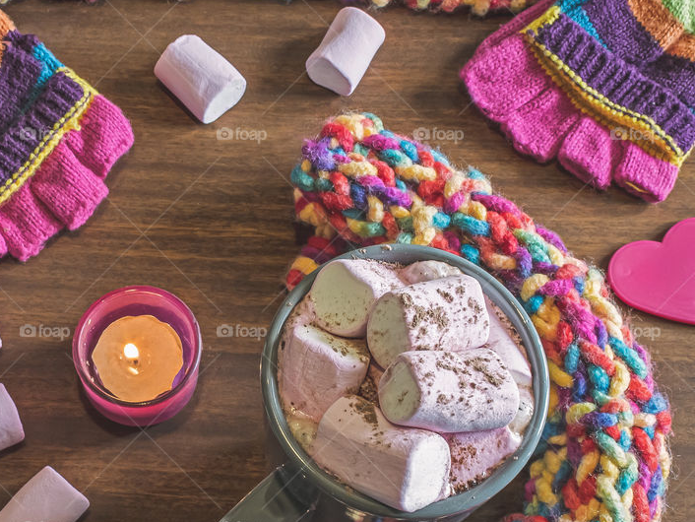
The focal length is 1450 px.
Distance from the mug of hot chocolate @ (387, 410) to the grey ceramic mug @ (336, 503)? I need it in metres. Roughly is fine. About 0.04 metres apart.
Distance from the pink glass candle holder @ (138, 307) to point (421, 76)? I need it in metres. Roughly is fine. About 0.15 metres apart.
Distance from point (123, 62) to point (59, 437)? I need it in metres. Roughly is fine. About 0.16 metres apart.
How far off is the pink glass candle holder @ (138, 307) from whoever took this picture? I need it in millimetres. Roughly 550 millimetres from the viewpoint.
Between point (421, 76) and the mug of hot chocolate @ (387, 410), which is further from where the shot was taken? Farther: point (421, 76)
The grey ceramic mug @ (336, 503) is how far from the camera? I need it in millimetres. Depth: 455 millimetres.
